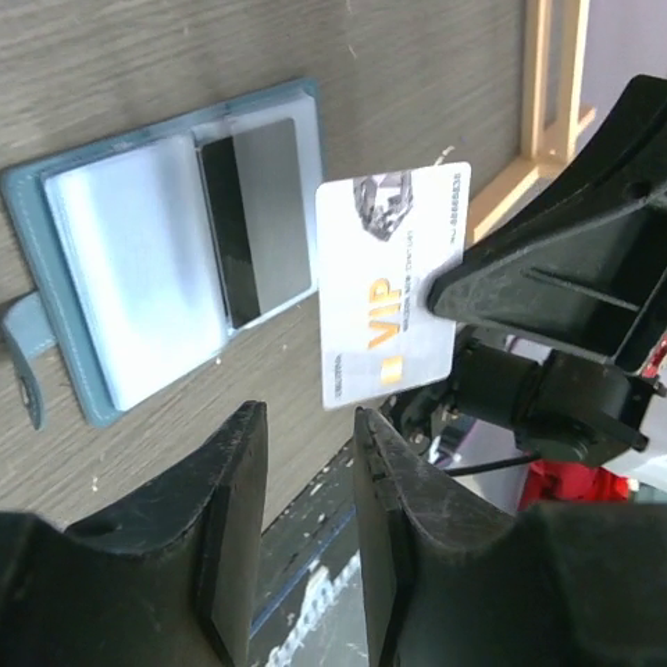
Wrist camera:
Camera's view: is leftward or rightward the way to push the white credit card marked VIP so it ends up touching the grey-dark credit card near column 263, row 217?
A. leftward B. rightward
A.
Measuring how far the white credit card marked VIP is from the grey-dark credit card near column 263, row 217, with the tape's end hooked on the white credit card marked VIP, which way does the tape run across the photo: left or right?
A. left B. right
A.
